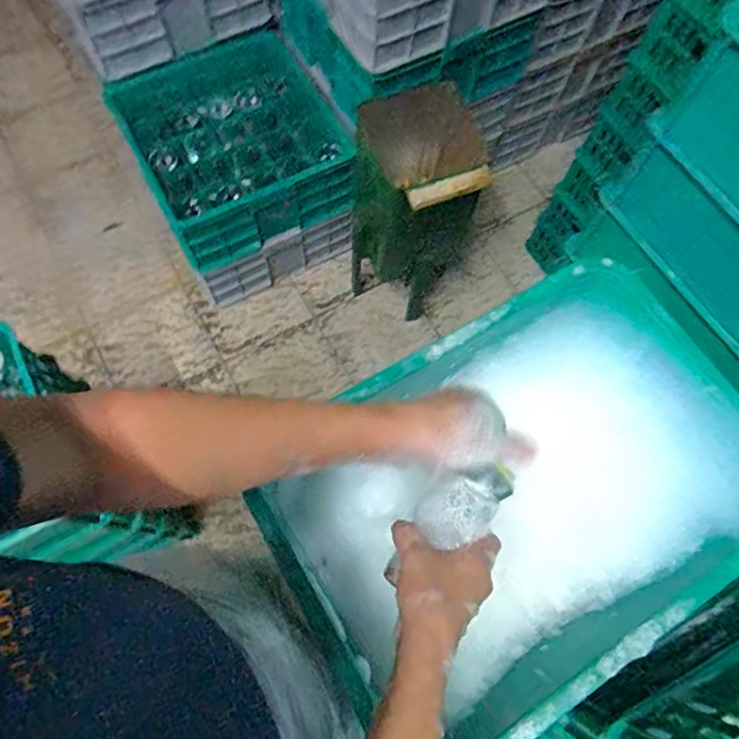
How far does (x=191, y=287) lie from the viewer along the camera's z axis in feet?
5.190

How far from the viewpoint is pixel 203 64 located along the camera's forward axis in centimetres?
141.9

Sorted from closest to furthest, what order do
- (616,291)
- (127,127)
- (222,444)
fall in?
(222,444)
(616,291)
(127,127)

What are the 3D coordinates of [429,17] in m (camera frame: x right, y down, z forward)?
(0.131, -0.769, 1.152)

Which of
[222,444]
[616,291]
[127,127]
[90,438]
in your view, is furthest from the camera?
[127,127]

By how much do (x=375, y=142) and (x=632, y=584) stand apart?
121.4cm

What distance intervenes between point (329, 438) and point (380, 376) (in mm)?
176

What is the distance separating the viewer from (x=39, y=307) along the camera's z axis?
155.3 centimetres

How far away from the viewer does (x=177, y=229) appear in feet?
4.136

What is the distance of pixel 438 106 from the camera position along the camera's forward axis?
1.399 meters

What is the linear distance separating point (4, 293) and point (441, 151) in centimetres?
134.8

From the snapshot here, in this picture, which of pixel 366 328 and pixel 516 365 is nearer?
pixel 516 365

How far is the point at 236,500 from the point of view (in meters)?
0.529

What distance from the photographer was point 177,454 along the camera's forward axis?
1.248ft

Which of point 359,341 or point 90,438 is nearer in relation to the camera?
point 90,438

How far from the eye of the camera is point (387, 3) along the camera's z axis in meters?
1.094

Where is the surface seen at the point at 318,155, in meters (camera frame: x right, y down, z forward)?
(-0.133, -0.557, 1.370)

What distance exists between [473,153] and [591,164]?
35.3 centimetres

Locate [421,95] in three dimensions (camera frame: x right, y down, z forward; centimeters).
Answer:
(13.4, -69.9, 134.7)

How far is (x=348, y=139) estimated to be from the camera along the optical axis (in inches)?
52.85

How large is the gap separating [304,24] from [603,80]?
0.996m

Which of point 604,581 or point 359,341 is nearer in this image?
point 604,581

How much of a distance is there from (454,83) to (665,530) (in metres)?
1.191
